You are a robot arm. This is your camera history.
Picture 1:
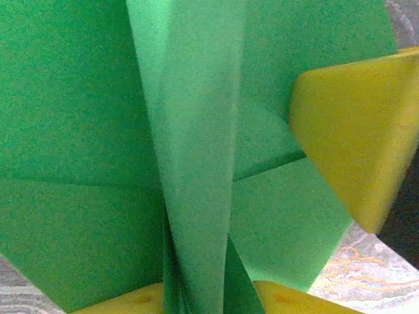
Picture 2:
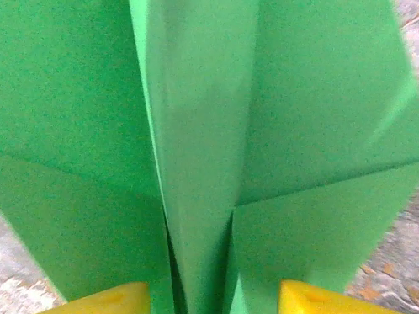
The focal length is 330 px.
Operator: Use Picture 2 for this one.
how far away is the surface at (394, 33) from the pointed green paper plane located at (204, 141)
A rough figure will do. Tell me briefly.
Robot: Roughly 7 cm.
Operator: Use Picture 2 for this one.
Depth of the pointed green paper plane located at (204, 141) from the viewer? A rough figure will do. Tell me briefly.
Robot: Somewhere near 8 cm.
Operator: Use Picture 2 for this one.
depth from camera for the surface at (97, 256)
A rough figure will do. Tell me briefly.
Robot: Close to 9 cm.
